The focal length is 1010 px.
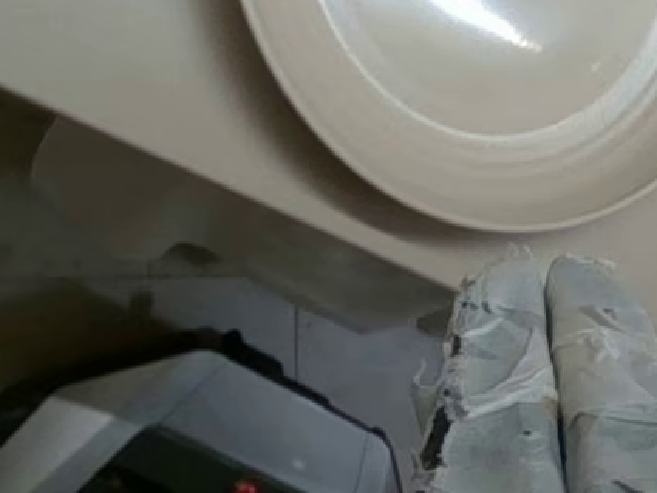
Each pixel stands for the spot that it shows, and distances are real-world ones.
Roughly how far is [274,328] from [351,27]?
39.02 inches

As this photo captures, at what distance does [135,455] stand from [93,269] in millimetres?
289

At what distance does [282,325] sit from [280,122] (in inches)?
38.50

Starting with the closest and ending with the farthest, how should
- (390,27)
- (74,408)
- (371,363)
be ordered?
(390,27) → (74,408) → (371,363)

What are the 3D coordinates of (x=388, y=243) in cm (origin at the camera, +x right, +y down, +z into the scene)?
(2.2, -0.1, 35.3)

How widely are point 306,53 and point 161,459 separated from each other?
76.8cm

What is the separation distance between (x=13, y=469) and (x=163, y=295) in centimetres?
32.7

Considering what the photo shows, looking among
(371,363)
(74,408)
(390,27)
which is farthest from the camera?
(371,363)

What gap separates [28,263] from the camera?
1.216 meters

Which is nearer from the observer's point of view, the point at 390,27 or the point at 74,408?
the point at 390,27

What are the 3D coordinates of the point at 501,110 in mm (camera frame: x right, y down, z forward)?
(62, -48, 359)

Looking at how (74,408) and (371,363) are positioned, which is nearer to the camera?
(74,408)

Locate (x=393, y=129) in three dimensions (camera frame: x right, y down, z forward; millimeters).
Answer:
(23, -39, 343)

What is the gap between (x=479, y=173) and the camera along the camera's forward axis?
0.349 metres

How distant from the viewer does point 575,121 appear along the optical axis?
1.193 feet

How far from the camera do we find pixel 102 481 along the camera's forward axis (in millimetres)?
1054

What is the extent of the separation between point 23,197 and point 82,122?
0.928 m

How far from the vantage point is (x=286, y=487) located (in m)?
1.067

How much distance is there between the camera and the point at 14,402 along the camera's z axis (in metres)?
1.055

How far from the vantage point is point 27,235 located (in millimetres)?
1213

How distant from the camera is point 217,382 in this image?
1.033m

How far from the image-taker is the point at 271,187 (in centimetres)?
33.9
